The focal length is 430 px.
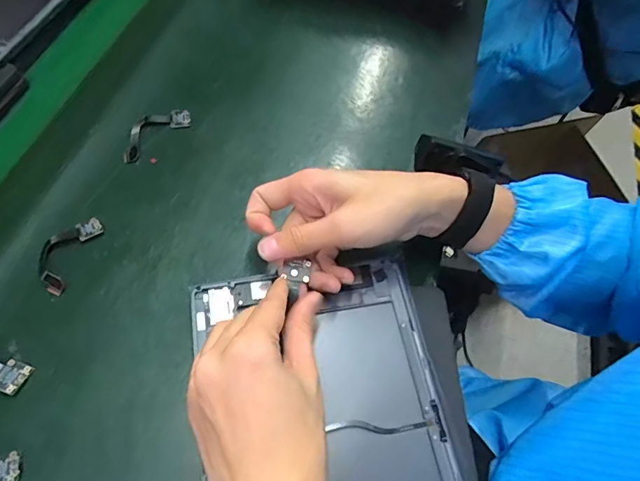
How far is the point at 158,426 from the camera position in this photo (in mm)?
294

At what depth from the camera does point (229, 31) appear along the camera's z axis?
0.516 metres

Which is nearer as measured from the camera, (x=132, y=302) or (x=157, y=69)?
(x=132, y=302)

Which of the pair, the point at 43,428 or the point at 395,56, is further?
the point at 395,56

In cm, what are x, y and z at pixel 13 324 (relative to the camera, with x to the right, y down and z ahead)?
(-23.5, 6.4, 32.9)

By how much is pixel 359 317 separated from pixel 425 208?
0.107m

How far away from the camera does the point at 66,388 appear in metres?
0.308

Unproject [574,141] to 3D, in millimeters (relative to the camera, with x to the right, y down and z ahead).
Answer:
(619, -239, 1043)

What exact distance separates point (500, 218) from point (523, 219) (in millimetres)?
17

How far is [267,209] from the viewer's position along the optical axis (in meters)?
0.329

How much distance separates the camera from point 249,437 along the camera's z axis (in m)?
0.220

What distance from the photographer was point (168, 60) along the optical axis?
470 mm

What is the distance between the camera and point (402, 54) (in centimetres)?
50.9

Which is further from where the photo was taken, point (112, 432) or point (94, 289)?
point (94, 289)

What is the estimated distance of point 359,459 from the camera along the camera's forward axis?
0.960 ft

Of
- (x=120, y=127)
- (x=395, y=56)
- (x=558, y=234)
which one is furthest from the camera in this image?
(x=395, y=56)

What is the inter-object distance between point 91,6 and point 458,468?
585 mm

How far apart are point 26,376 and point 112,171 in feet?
0.619

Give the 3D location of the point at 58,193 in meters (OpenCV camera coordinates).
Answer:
(-0.235, -0.042, 0.385)

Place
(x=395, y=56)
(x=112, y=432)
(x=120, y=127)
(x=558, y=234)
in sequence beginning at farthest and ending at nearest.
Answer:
(x=395, y=56)
(x=120, y=127)
(x=558, y=234)
(x=112, y=432)

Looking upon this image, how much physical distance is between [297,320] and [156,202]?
0.640 ft

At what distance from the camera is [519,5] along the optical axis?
70.9cm

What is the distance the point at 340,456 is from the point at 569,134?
101.6 cm
